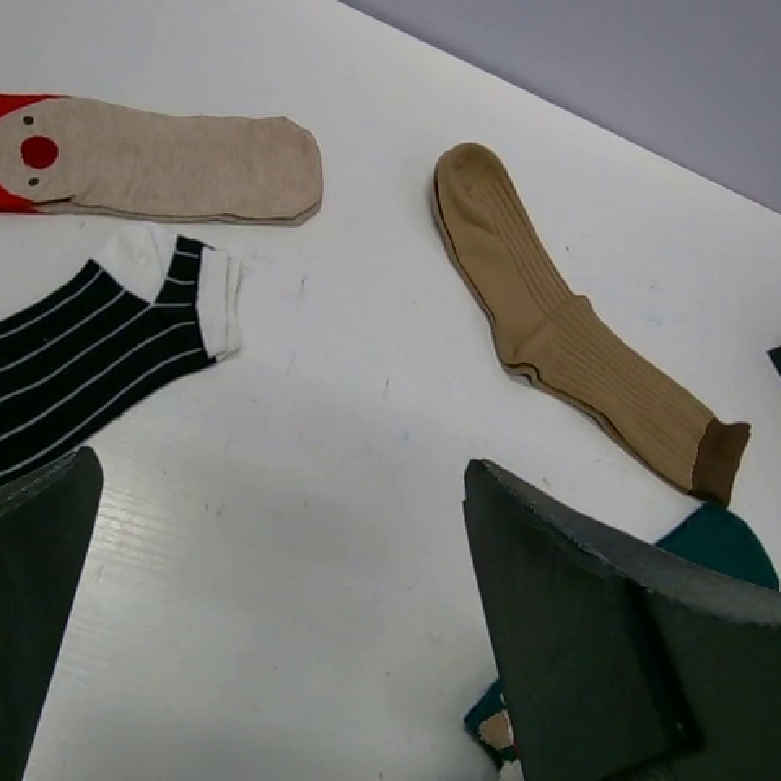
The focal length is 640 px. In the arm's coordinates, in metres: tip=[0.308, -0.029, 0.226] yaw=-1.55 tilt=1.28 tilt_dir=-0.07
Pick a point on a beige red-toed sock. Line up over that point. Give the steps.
Beige red-toed sock: pixel (129, 155)
Spot straight below the gripper: (171, 569)
Offset right in the picture ≈ -0.053 m
Offset up in the picture ≈ 0.248 m
Picture right, in the arm's axes = (cos(yaw), sin(yaw)) = (cos(-1.55), sin(-1.55)) = (0.021, -1.000)
Picture up, in the arm's axes = (-sin(yaw), cos(yaw)) = (1.000, 0.021)
Move = offset right × picture right + offset up × picture up = -0.053 × (0.021, -1.000) + 0.248 × (1.000, 0.021) = (0.247, 0.058) m
Goal = tip + move = (0.308, -0.029) + (0.247, 0.058) = (0.555, 0.029) m
Distance to move = √(0.247² + 0.058²) = 0.254 m
Lined up to begin with (within 0.02 m)? 0.254 ≥ 0.02, so no
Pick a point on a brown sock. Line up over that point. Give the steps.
Brown sock: pixel (568, 334)
Spot straight below the gripper: (171, 569)
Offset right in the picture ≈ 0.263 m
Offset up in the picture ≈ 0.175 m
Picture right, in the arm's axes = (cos(yaw), sin(yaw)) = (cos(-1.55), sin(-1.55)) = (0.021, -1.000)
Picture up, in the arm's axes = (-sin(yaw), cos(yaw)) = (1.000, 0.021)
Move = offset right × picture right + offset up × picture up = 0.263 × (0.021, -1.000) + 0.175 × (1.000, 0.021) = (0.181, -0.259) m
Goal = tip + move = (0.308, -0.029) + (0.181, -0.259) = (0.489, -0.288) m
Distance to move = √(0.181² + (-0.259)²) = 0.316 m
Lined up to begin with (within 0.02 m)? 0.316 ≥ 0.02, so no
